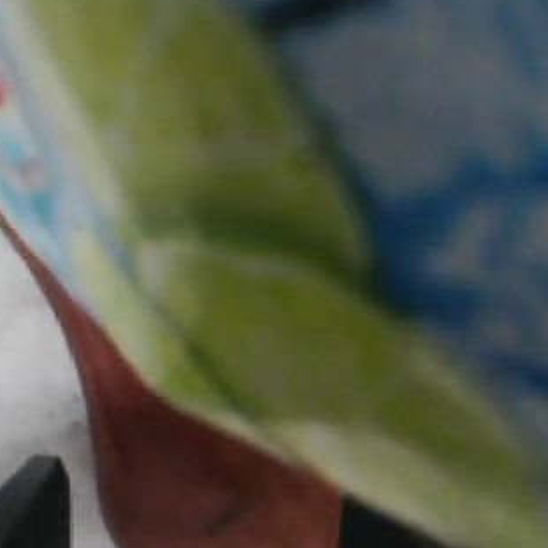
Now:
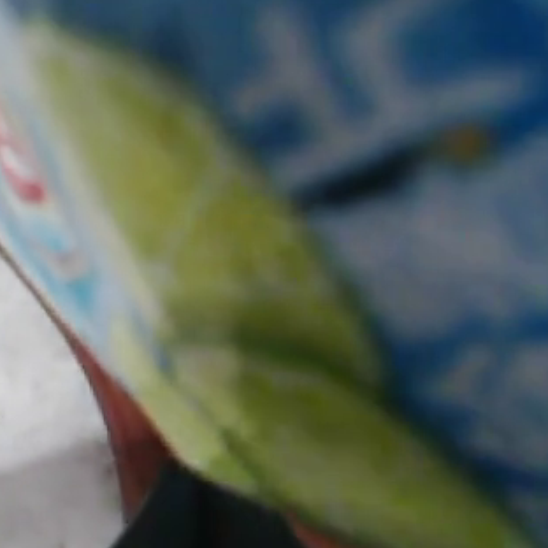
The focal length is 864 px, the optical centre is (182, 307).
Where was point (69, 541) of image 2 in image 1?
hidden
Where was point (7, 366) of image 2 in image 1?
out of view
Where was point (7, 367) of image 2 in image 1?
out of view
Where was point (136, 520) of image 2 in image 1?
on the gripper
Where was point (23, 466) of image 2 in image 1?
out of view
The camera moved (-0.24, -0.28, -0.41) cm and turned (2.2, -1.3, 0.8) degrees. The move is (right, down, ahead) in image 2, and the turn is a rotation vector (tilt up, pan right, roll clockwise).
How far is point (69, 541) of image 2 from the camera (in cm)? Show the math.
Same point in image 1: hidden, so can't triangulate
Depth by eye ≈ 14.9 cm
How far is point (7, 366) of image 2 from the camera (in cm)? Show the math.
Same point in image 1: out of view, so can't triangulate
Depth by eye ≈ 13.9 cm
